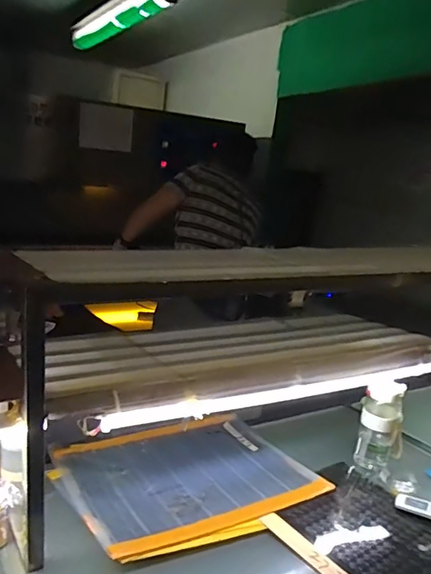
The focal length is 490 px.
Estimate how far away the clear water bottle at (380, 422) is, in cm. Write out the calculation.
Opposite edges: (387, 380), (374, 475)
Physical size ≈ 23.6 cm
Size in pixels = sqrt((387 - 374)^2 + (475 - 380)^2) = 96 px
Distance = focal length * physical size / size in pixels = 490 * 23.6 / 96 = 120.5 cm
